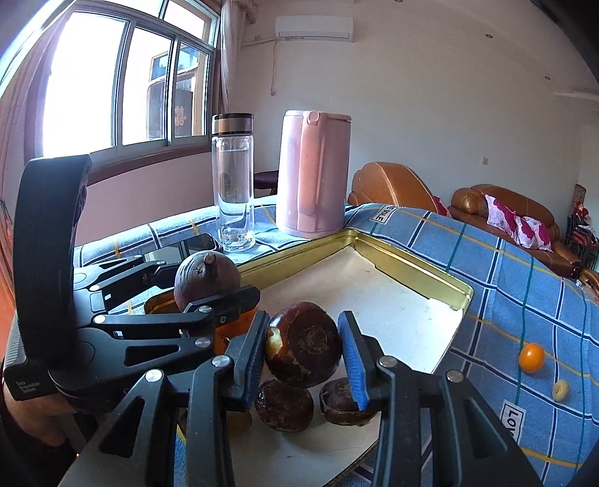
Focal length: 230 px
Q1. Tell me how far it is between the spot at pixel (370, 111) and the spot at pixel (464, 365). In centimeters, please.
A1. 244.5cm

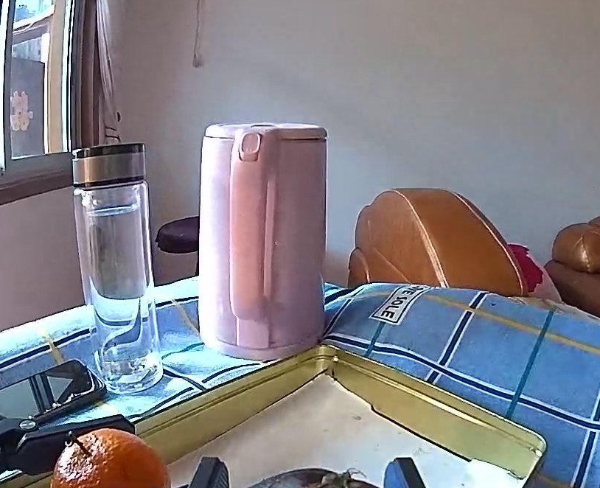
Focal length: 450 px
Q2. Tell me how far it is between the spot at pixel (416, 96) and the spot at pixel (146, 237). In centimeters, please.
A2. 228.0cm

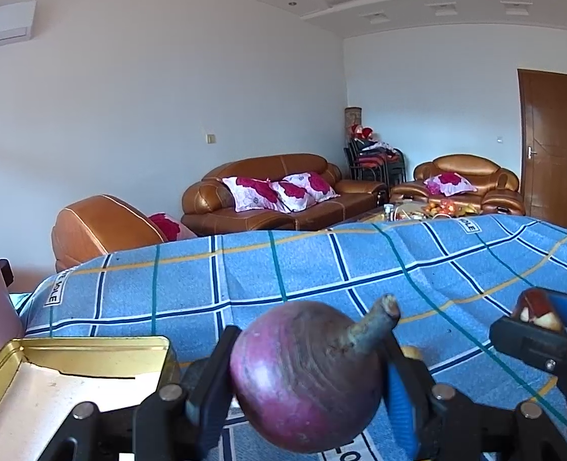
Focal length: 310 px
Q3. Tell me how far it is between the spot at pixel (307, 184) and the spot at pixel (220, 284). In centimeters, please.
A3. 269.1cm

